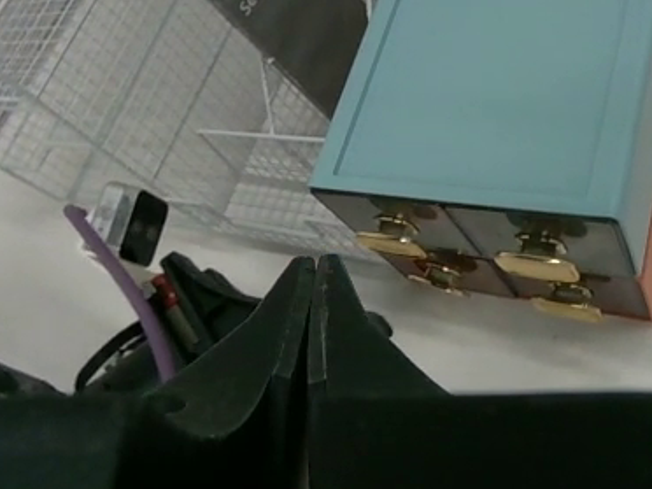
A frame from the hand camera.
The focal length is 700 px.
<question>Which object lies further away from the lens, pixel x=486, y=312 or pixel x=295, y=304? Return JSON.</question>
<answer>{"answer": "pixel x=486, y=312"}</answer>
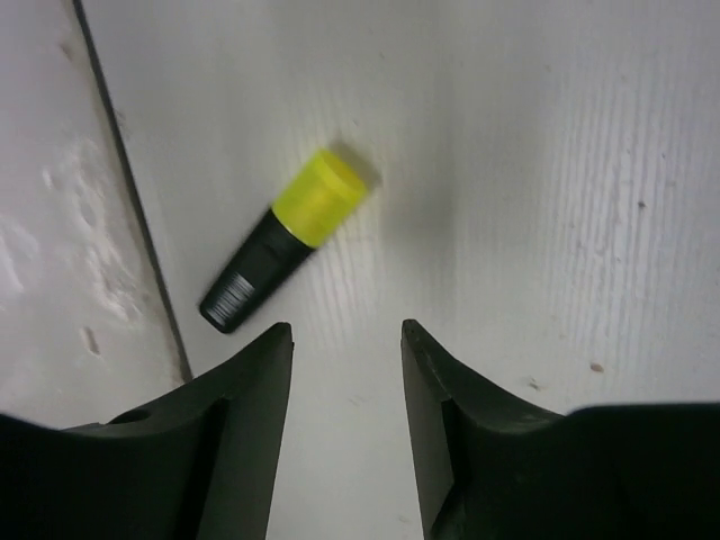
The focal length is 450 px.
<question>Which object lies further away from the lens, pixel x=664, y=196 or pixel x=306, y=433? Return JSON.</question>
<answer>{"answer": "pixel x=306, y=433"}</answer>
